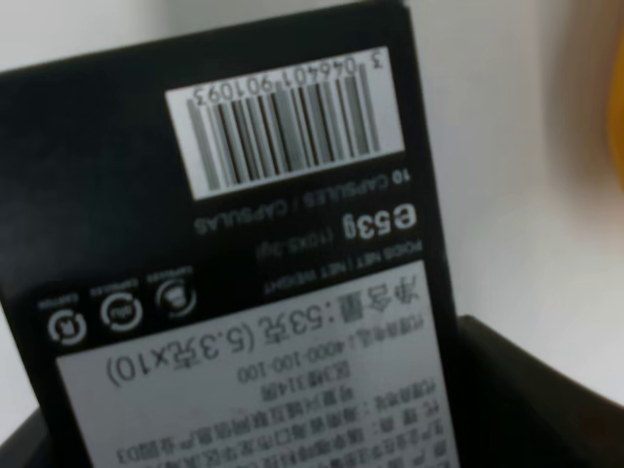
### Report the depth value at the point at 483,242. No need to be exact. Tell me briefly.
The distance between the lens and the point at 483,242 is 133mm.

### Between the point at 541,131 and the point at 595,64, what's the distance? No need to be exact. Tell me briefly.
From the point at 541,131 to the point at 595,64 it is 17mm.

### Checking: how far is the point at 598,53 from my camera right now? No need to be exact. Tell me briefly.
Seen from the camera, the point at 598,53 lies at a depth of 127mm.

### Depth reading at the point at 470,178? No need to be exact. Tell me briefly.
Looking through the camera, the point at 470,178 is about 131mm away.

